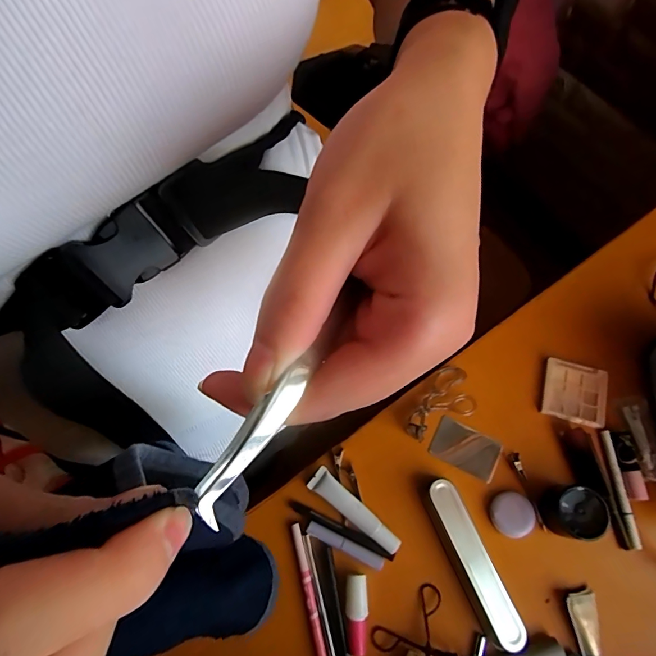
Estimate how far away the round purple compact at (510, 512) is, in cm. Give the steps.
Endpoints: (489, 515), (536, 515)
Real size ≈ 5.1 cm
Size in the image = 536 - 489 = 47 px
Focal length ≈ 430 px
Depth = focal length · real size / size in the image = 430 · 5.1 / 47 = 46.7 cm
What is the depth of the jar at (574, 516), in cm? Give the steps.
Endpoints: (540, 513), (609, 513)
Real size ≈ 7.2 cm
Size in the image = 609 - 540 = 69 px
Depth = focal length · real size / size in the image = 430 · 7.2 / 69 = 44.9 cm
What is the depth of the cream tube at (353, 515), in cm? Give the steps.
Endpoints: (314, 475), (400, 546)
Real size ≈ 12.3 cm
Size in the image = √((400 - 314)² + (546 - 475)²) = 112 px
Depth = focal length · real size / size in the image = 430 · 12.3 / 112 = 47.2 cm
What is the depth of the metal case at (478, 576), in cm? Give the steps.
Endpoints: (431, 483), (516, 652)
Real size ≈ 20.3 cm
Size in the image = √((516 - 431)² + (652 - 483)²) = 189 px
Depth = focal length · real size / size in the image = 430 · 20.3 / 189 = 46.2 cm
